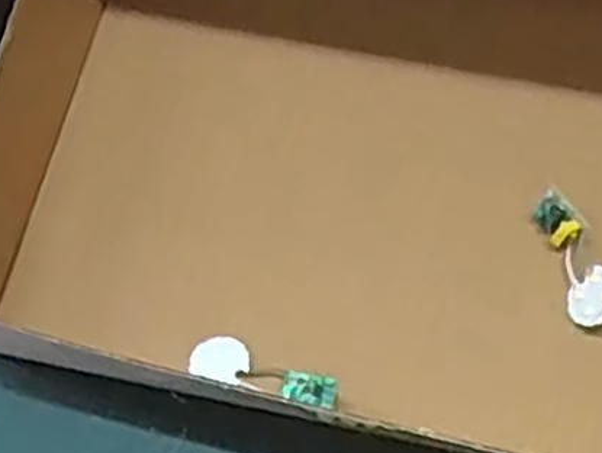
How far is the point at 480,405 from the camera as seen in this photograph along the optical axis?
0.42 meters

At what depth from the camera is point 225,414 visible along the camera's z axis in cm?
40.1

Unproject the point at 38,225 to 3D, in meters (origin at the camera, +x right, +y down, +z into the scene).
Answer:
(-0.116, 0.000, 0.446)

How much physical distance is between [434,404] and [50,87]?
21.8 centimetres

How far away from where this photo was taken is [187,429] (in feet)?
1.31

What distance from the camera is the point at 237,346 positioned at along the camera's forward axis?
420mm

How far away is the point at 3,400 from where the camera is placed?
1.354 feet

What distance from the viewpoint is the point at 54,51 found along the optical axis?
0.46m

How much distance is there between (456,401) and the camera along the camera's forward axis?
16.54 inches

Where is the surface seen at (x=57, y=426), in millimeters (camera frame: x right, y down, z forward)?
(-98, 80, 404)

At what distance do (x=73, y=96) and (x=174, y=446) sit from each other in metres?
0.17

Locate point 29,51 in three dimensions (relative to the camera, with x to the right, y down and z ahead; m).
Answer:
(-0.116, -0.075, 0.439)

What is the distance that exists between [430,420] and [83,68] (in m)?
0.23

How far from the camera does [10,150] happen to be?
42.5 centimetres

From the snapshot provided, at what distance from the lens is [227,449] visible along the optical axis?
399mm
